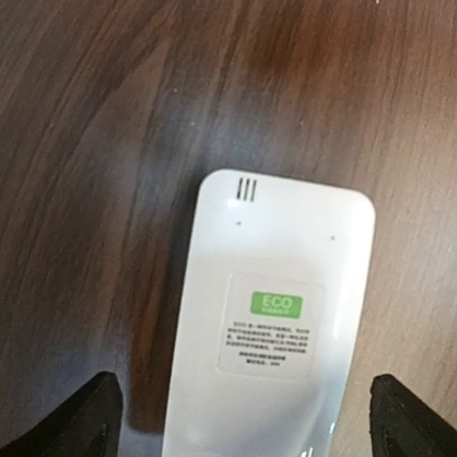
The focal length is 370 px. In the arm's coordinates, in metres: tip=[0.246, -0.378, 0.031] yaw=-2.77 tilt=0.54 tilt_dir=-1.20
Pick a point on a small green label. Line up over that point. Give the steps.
Small green label: at (271, 304)
Spot straight below the gripper: (244, 385)
Error right in the image ≈ 0.008 m
Error up in the image ≈ 0.025 m
Image right, in the arm's axes = (cos(yaw), sin(yaw)) = (cos(-2.77), sin(-2.77)) = (-0.932, -0.363)
Image up, in the arm's axes = (-sin(yaw), cos(yaw)) = (0.363, -0.932)
Move = error right × image right + error up × image up = 0.008 × (-0.932, -0.363) + 0.025 × (0.363, -0.932) = (0.002, -0.026) m
Target = tip + move = (0.246, -0.378) + (0.002, -0.026) = (0.248, -0.404) m
Length of the move = √(0.002² + (-0.026)²) = 0.026 m
Already lined up (within 0.02 m)? 0.026 ≥ 0.02, so no
